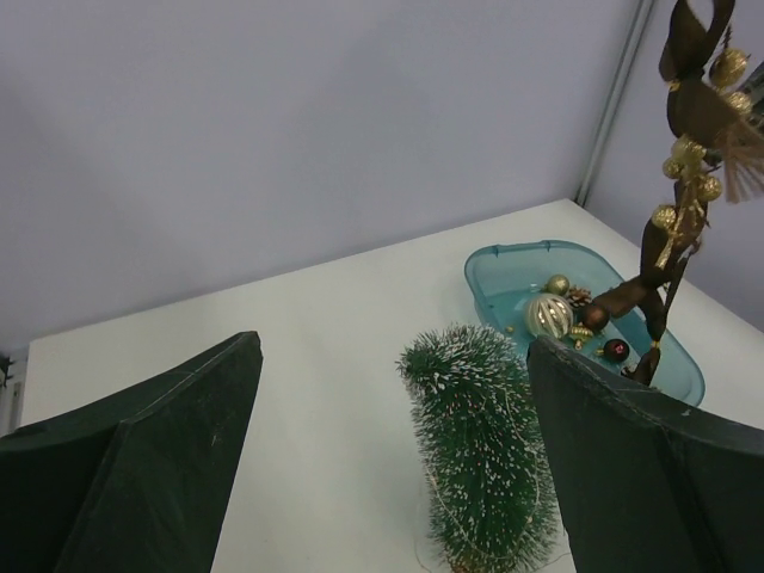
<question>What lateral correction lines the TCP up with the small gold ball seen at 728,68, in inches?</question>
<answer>5.4 in right</answer>
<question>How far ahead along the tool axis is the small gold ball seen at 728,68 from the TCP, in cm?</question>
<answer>10.9 cm</answer>
